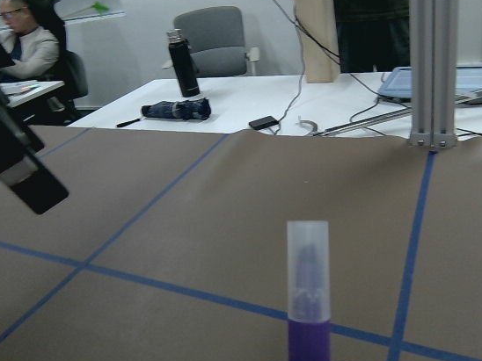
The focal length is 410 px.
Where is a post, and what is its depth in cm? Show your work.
Pixel: (432, 56)
Endpoints: (411, 54), (456, 54)
Size in pixels = 456 - 411 = 45 px
True size: about 6.1 cm
Depth = focal length * true size / size in pixels = 410 * 6.1 / 45 = 55.6 cm
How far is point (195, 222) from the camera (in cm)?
57.6
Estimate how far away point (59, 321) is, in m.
0.452
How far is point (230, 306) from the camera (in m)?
0.430
